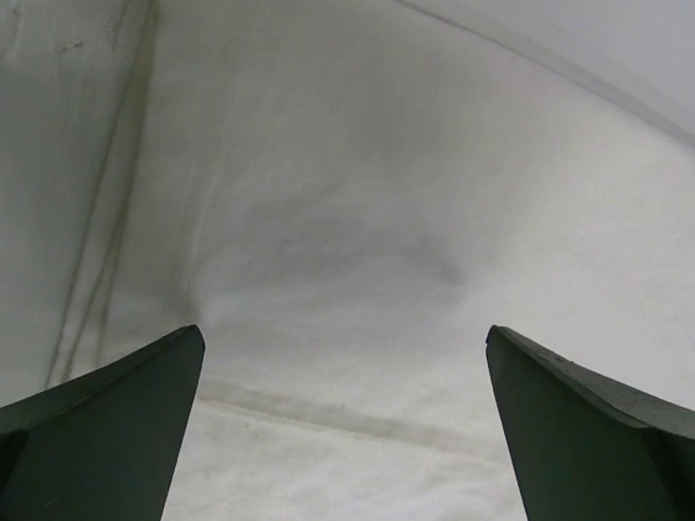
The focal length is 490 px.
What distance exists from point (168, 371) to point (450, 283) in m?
0.096

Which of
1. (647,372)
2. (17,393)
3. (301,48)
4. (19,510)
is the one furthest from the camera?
(647,372)

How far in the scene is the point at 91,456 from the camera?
8.5 cm

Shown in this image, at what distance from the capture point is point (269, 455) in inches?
7.25

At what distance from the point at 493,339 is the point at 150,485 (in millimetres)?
100

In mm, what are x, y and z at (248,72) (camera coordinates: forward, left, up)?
(135, 27, 52)

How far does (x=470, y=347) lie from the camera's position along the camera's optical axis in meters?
0.179

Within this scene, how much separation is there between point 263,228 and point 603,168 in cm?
11.4

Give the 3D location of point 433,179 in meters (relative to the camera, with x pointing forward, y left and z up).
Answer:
(0.154, -0.027, 0.026)

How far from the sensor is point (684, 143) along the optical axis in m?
0.163

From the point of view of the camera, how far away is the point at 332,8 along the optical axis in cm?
13.2

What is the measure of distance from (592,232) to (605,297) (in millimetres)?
28

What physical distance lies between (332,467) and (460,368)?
6.5 centimetres

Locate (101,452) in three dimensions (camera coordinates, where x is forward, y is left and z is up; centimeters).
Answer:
(8.9, 4.6, -3.6)

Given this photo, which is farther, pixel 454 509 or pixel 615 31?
pixel 454 509

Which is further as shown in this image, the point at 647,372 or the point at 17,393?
the point at 647,372

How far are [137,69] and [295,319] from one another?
0.088 meters

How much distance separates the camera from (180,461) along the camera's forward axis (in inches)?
7.07

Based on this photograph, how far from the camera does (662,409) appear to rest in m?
0.082

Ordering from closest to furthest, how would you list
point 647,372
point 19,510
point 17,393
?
1. point 19,510
2. point 17,393
3. point 647,372

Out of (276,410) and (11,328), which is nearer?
(11,328)

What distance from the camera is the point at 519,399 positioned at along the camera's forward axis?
0.121 meters

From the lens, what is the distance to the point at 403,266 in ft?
0.536
